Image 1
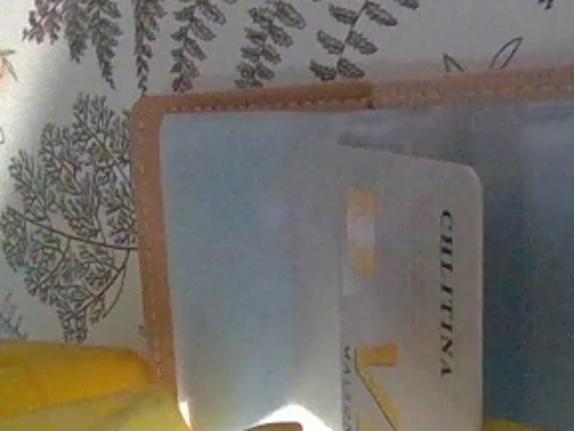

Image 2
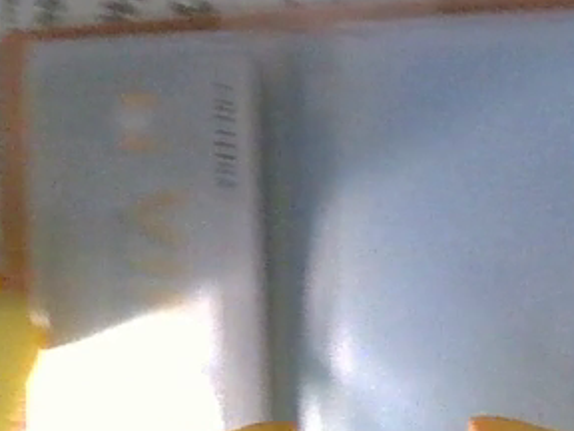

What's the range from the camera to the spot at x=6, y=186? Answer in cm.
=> 18.6 cm
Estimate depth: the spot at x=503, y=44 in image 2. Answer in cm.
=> 11.3 cm
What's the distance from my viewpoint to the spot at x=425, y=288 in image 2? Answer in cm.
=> 12.1 cm
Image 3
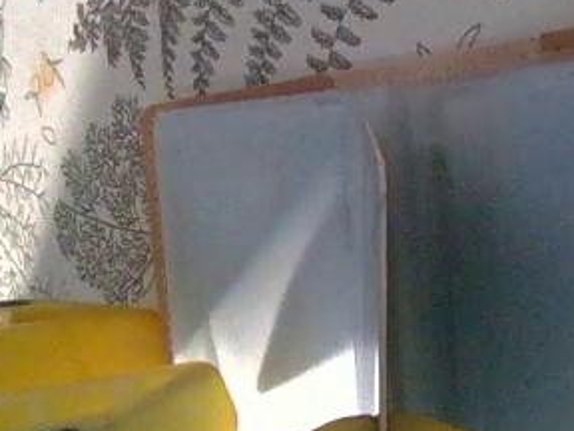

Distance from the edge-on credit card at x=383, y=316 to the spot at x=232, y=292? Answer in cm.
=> 5.4 cm
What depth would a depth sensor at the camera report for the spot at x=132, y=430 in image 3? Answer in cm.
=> 12.8 cm
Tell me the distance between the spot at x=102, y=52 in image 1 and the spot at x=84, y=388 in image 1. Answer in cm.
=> 7.3 cm
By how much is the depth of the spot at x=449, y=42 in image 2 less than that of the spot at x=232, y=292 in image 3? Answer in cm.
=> 4.6 cm
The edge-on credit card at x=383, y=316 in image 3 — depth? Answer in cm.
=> 11.7 cm
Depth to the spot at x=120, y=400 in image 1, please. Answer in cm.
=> 14.7 cm
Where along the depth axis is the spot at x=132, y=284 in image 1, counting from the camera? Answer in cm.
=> 17.8 cm
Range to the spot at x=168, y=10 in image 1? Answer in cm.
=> 16.2 cm
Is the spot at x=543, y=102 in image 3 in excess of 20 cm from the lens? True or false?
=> false
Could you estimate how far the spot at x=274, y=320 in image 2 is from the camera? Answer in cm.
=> 13.8 cm
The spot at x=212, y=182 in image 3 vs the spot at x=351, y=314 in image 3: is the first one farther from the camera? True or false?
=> true
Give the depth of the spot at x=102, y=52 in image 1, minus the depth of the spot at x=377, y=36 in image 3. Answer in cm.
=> 4.3 cm
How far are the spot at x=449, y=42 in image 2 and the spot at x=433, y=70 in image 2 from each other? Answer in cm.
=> 0.5 cm
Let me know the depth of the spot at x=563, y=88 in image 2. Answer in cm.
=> 10.9 cm
